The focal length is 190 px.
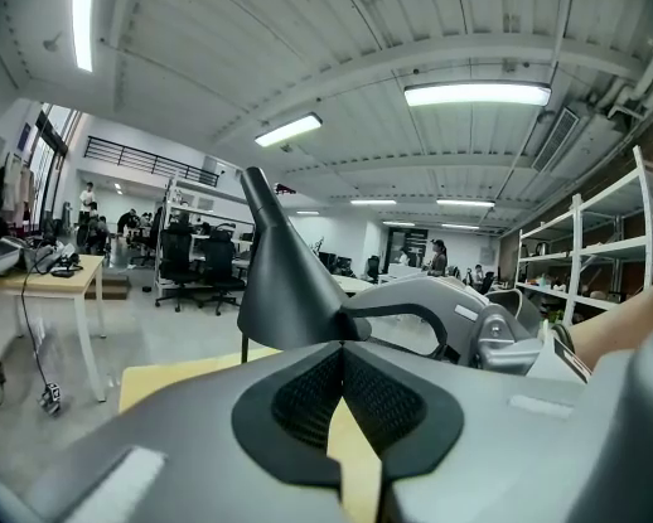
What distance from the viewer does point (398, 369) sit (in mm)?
72

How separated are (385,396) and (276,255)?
16.7 cm

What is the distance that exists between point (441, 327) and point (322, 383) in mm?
89

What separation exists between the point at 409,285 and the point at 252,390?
0.12 metres

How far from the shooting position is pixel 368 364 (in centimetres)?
8.2

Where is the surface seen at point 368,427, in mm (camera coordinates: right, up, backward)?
(20, -89, -82)

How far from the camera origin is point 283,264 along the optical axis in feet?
0.65

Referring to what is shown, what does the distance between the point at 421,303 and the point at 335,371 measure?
7.6 cm

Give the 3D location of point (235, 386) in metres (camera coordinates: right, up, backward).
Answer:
(-0.036, -0.048, -0.065)

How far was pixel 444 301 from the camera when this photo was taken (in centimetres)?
11.7

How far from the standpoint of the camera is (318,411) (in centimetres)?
8.5

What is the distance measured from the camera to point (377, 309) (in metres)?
0.15

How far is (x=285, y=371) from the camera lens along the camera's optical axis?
0.251 ft

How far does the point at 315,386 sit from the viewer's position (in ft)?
0.27

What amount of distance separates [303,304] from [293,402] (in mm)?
117

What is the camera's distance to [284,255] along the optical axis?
0.20 meters

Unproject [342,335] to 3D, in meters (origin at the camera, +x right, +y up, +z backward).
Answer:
(0.015, -0.073, -0.181)

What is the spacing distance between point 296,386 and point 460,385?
65 millimetres
